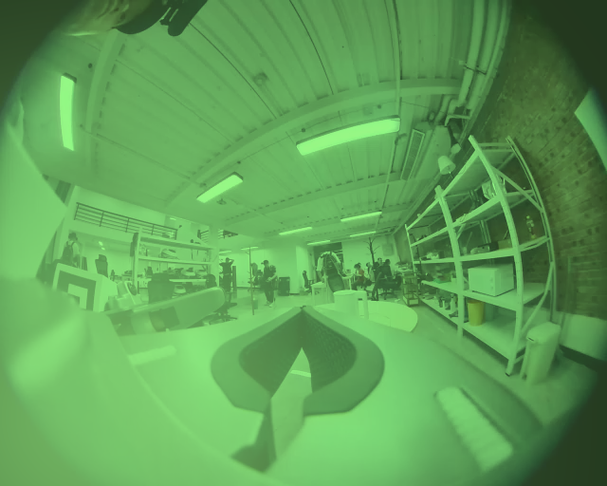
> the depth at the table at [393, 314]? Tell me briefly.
Close to 0.92 meters.
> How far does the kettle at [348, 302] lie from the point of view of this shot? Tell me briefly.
Looks like 0.76 meters.
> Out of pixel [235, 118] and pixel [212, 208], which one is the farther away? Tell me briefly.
Farther: pixel [212, 208]
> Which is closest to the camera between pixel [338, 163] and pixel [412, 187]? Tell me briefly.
Closer: pixel [338, 163]
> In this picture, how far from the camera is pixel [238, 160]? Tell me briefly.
Around 2.09 meters.
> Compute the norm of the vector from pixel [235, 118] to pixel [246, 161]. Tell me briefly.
Best guess: 0.82 meters.
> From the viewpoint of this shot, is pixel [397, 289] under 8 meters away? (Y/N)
Y.
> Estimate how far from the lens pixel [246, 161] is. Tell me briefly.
2.15 meters from the camera.
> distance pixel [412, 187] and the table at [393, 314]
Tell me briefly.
The distance is about 3.72 meters.
